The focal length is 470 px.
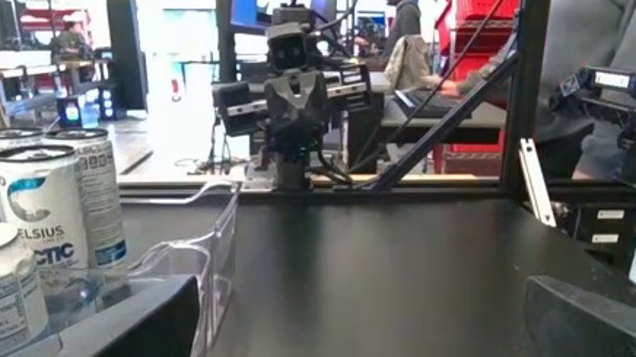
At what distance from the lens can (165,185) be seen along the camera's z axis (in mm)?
816

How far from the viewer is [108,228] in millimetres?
405

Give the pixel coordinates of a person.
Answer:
(406, 10)

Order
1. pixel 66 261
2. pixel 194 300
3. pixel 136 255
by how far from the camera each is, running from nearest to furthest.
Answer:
pixel 194 300 → pixel 66 261 → pixel 136 255

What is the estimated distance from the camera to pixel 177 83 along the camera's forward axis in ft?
15.582

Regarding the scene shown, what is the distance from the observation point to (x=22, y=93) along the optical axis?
4260 mm

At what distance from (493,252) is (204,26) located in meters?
4.539

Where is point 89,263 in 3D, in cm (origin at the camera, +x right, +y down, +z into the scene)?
(-19.2, 7.1, 39.6)

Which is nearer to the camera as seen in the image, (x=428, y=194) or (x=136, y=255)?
(x=136, y=255)

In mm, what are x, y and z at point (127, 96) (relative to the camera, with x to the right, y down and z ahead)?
(-1866, -793, 4737)

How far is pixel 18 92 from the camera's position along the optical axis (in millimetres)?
4230

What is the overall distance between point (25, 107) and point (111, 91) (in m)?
0.763

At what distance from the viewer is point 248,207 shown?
0.717m

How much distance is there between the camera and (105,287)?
1.268 ft

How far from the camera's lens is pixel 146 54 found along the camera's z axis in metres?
4.674

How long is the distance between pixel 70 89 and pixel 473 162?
14.776 ft

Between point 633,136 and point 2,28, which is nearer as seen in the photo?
point 633,136

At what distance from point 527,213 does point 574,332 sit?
0.660m
